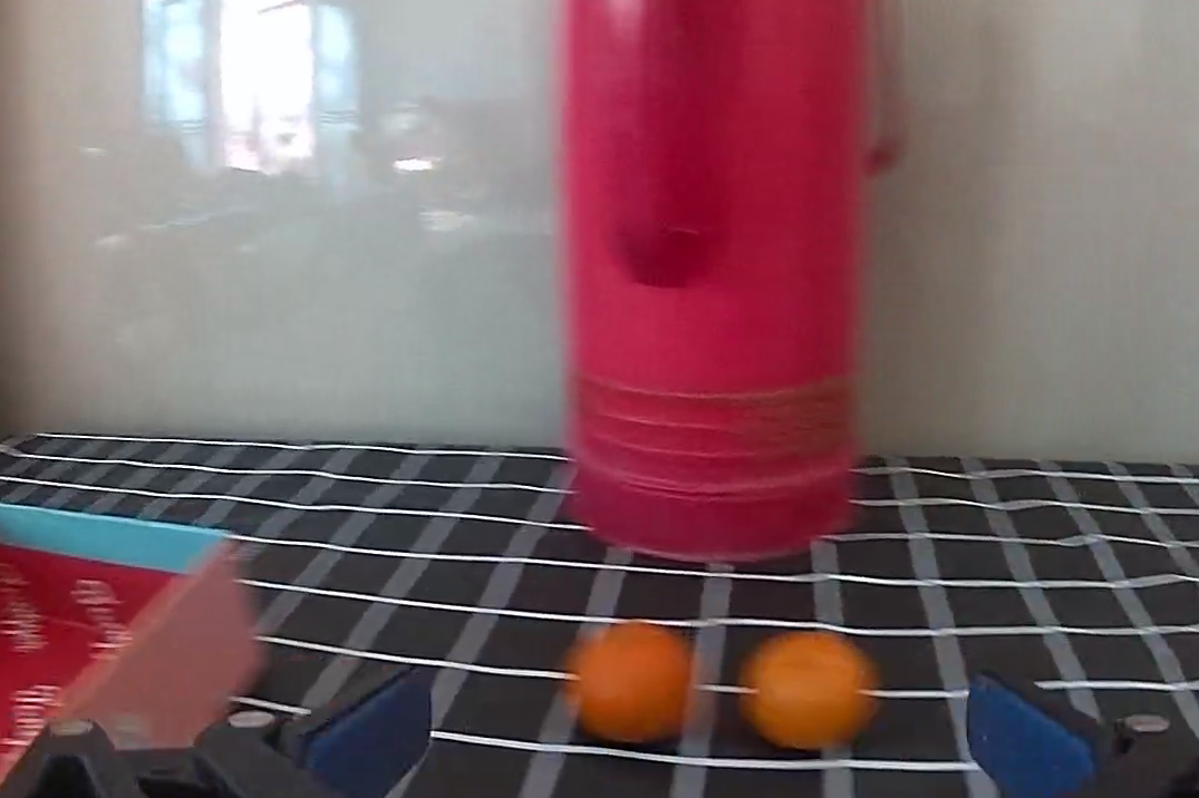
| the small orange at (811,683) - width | 3.8 cm. |
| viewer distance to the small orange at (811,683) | 24.2 cm. |
